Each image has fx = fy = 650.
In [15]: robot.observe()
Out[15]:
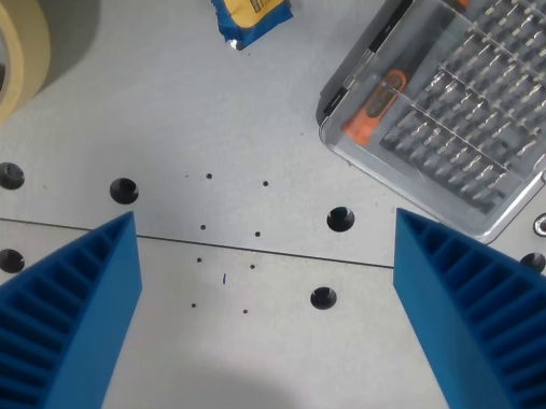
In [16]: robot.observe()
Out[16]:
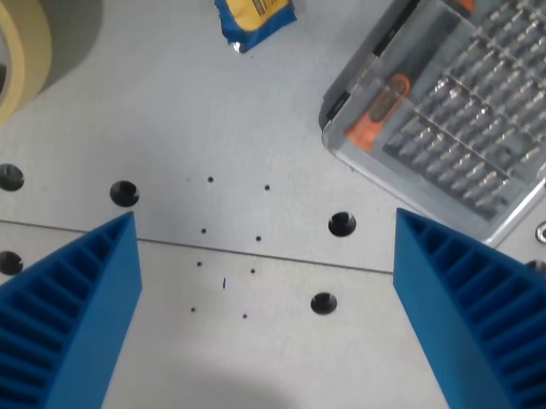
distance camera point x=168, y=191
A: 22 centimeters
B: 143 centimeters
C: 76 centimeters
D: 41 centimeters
D
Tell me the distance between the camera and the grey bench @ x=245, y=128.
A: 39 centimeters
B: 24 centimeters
A
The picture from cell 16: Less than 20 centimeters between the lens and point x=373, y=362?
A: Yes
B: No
B
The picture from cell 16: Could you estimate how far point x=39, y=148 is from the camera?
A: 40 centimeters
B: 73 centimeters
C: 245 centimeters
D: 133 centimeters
A
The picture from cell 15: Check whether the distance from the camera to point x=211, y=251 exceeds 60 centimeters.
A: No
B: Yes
A
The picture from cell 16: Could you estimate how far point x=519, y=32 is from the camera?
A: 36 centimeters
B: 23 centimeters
A
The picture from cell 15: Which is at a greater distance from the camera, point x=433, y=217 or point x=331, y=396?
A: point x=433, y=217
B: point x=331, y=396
B
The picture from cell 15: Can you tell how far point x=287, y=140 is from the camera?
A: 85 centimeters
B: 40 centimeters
B
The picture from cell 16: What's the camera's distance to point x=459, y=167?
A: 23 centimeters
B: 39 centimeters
B
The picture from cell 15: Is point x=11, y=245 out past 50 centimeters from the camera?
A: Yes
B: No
B
